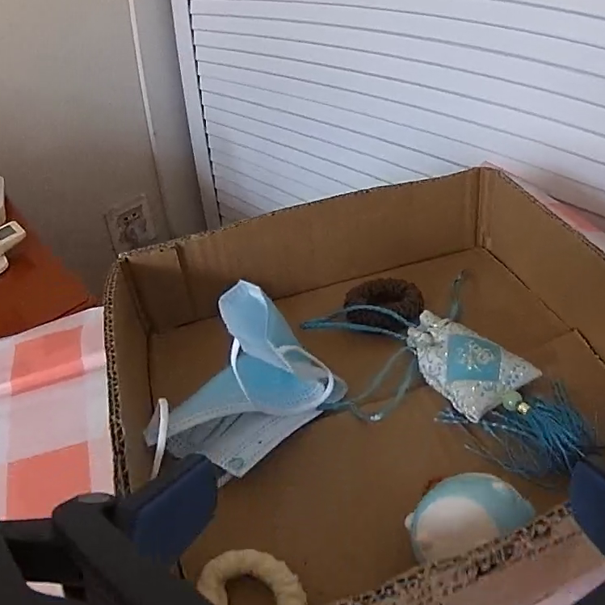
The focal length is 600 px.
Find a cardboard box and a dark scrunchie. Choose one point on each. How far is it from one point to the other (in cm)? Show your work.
Cardboard box: pixel (327, 505), depth ≈ 26.5 cm
Dark scrunchie: pixel (390, 293), depth ≈ 37.3 cm
Difference across the image ≈ 10.5 cm
Depth difference = 37.3 - 26.5 = 10.8 cm
Distance = sqrt(difference across the image^2 + depth difference^2) = sqrt(10.5^2 + 10.8^2) = 15.1 cm
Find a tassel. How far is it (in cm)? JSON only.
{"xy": [538, 435], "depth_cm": 28.3}
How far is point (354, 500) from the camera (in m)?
0.27
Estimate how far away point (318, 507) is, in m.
0.26
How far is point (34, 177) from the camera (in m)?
0.80
